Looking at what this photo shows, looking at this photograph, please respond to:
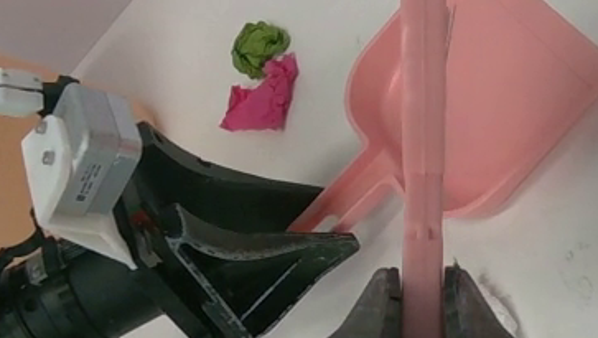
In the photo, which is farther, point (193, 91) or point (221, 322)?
point (193, 91)

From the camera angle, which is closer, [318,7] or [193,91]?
[318,7]

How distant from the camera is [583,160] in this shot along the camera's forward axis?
1.097 feet

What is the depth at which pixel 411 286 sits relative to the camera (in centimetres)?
12.0

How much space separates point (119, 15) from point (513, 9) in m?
0.508

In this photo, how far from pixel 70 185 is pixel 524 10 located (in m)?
0.245

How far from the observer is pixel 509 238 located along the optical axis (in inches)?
14.19

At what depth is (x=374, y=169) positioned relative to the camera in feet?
1.355

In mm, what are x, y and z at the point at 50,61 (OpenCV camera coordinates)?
(-264, -115, 841)

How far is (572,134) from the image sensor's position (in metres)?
0.342

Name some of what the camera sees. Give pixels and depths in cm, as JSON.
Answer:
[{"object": "green scrap", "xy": [257, 46], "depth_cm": 54.8}]

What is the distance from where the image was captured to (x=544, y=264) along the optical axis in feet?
1.118

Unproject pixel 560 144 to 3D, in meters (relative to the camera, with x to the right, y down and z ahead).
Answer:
(0.133, -0.013, 0.346)

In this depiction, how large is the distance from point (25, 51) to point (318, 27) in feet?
1.395

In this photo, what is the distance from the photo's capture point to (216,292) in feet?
1.178

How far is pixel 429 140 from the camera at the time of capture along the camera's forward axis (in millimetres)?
124

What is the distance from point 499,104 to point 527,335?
12.6 cm

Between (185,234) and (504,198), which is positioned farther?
(504,198)
